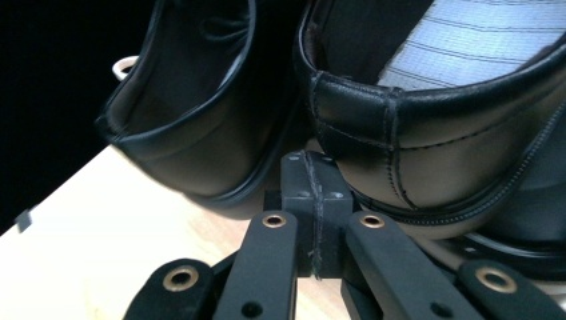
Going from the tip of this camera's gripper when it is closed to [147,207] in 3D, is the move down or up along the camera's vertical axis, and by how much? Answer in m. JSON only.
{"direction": "down", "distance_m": 0.055}

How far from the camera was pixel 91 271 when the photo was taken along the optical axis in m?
0.339

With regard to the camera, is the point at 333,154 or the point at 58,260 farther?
the point at 58,260

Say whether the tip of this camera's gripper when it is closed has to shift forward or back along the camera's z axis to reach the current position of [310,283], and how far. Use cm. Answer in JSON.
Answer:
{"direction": "forward", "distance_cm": 13.4}

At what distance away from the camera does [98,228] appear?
0.381 metres

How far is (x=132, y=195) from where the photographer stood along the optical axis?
39.7 cm

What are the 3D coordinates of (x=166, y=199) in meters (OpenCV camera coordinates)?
(-0.148, 0.051, 0.370)

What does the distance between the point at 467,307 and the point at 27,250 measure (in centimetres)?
53.8

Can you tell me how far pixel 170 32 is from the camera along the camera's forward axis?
0.169 meters

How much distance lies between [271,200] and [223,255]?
224 millimetres

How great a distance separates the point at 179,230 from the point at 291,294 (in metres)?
0.309

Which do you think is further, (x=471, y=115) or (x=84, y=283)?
(x=84, y=283)

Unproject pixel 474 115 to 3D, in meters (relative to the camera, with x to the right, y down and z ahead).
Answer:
(0.045, -0.010, 0.067)

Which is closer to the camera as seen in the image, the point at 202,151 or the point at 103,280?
the point at 202,151

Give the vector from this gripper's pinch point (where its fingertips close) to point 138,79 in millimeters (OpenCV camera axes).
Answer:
(-89, -52, 49)

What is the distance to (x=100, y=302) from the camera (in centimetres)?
30.9

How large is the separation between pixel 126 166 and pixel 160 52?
332mm

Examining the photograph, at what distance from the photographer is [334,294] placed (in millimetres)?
236

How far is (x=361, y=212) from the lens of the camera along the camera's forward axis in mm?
77

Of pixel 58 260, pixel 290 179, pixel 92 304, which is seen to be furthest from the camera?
pixel 58 260

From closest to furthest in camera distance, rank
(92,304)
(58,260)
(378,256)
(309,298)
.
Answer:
(378,256), (309,298), (92,304), (58,260)

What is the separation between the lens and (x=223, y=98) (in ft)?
0.394

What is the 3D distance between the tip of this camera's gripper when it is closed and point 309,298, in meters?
0.168

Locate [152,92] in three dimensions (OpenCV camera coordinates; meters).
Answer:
(-0.075, -0.039, 0.168)

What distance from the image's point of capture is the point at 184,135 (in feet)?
0.404

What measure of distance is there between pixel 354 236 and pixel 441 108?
0.036 meters
